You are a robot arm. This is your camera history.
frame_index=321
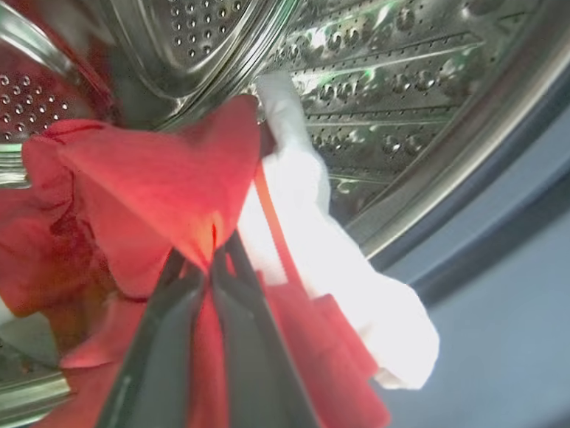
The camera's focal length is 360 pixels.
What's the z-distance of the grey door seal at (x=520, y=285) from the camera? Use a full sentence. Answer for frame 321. The z-distance from the camera to the grey door seal at (x=520, y=285) is 143 millimetres.
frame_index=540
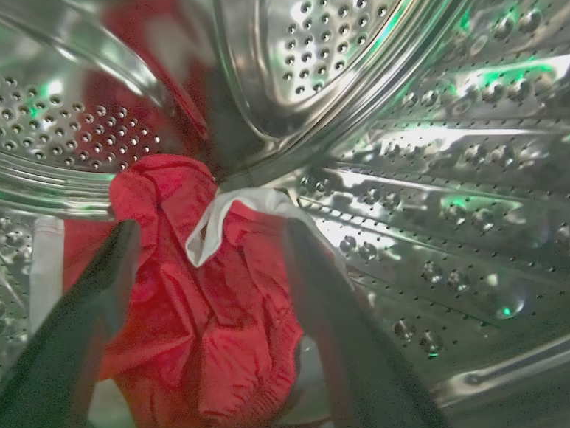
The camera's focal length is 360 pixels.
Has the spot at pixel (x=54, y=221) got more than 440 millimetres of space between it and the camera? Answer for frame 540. No
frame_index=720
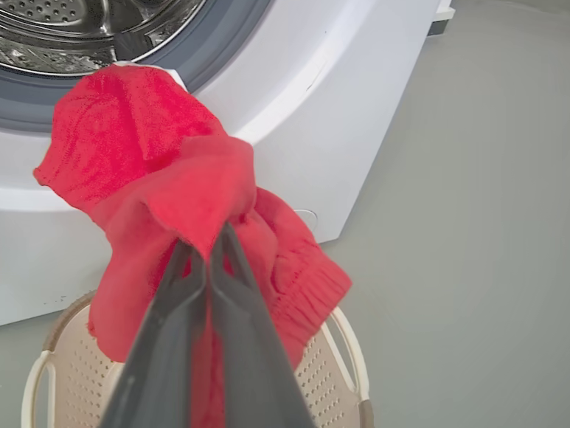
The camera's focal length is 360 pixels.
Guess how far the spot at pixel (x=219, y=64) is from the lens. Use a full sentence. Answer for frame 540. As far as I can tell, the spot at pixel (x=219, y=64) is 329 millimetres from the camera.
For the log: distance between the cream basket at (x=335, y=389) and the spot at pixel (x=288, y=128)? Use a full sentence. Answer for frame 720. The segment joining the cream basket at (x=335, y=389) and the spot at pixel (x=288, y=128) has a length of 273 millimetres.
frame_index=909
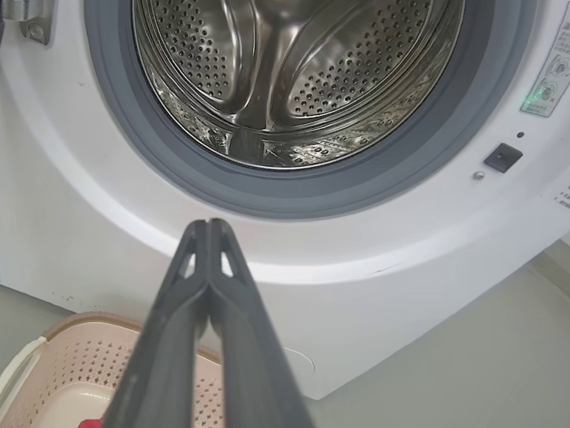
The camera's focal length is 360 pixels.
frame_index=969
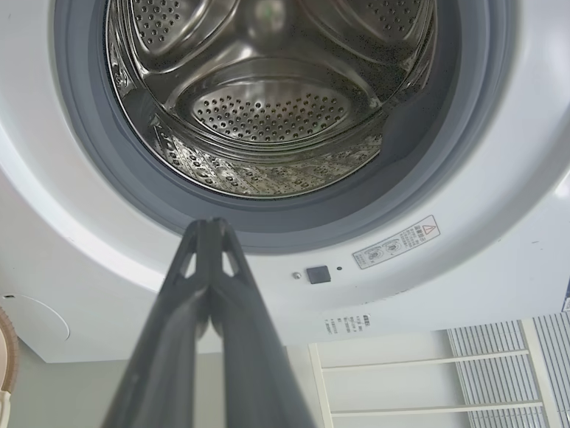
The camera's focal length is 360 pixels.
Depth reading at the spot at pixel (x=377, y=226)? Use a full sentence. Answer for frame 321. Seen from the camera, the spot at pixel (x=377, y=226) lies at a depth of 197 millimetres.
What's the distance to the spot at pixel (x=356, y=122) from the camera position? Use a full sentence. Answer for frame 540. The z-distance from the camera to the spot at pixel (x=356, y=122) is 365 millimetres.
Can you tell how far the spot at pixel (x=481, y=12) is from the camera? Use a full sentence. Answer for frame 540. Relative to the camera, the spot at pixel (x=481, y=12) sits at a depth of 300 millimetres.
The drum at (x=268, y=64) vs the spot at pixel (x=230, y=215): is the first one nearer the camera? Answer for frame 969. No
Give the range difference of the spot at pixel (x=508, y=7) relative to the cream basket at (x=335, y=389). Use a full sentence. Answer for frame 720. The range offset of the spot at pixel (x=508, y=7) beyond the cream basket at (x=335, y=389) is 990 millimetres.
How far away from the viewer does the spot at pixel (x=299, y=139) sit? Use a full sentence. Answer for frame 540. The distance between the lens and the spot at pixel (x=299, y=139) is 385 millimetres.
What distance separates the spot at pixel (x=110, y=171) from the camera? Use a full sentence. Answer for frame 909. The camera is separated from the spot at pixel (x=110, y=171) by 364 millimetres.
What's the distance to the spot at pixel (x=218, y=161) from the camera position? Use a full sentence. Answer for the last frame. The camera sees the spot at pixel (x=218, y=161) at a depth of 713 millimetres.
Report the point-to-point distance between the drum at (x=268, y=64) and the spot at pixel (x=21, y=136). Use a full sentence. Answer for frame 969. A string stretched from the drum at (x=268, y=64) to the spot at pixel (x=21, y=136) would measure 461 millimetres.
